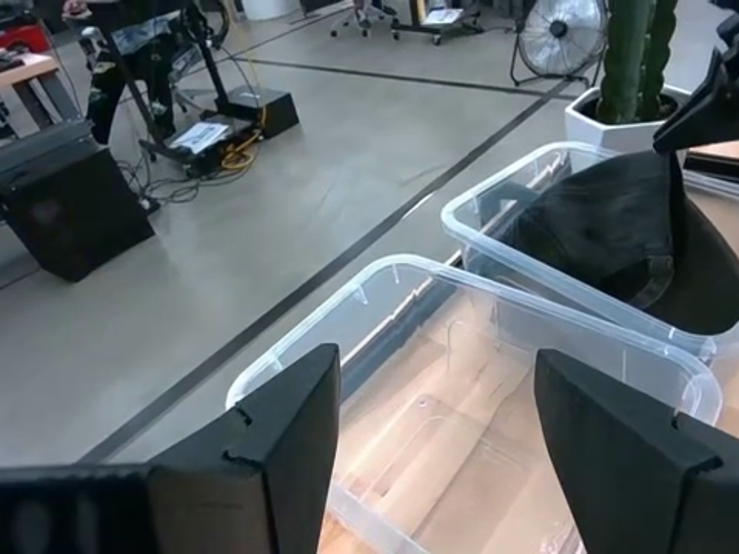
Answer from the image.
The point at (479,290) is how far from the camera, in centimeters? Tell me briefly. From the lens, the point at (479,290) is about 36.0 cm away.
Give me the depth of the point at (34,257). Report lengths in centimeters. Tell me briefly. The point at (34,257) has a depth from the camera of 247.4 cm.
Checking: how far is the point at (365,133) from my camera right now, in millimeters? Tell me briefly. From the viewpoint of this photo, the point at (365,133) is 3265 mm away.
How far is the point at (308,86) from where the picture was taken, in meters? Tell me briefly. From the lens, the point at (308,86) is about 4.179 m away.
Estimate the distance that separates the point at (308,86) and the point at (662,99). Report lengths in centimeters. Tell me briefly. The point at (308,86) and the point at (662,99) are 395.3 cm apart.
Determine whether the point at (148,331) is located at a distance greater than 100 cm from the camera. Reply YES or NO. YES.
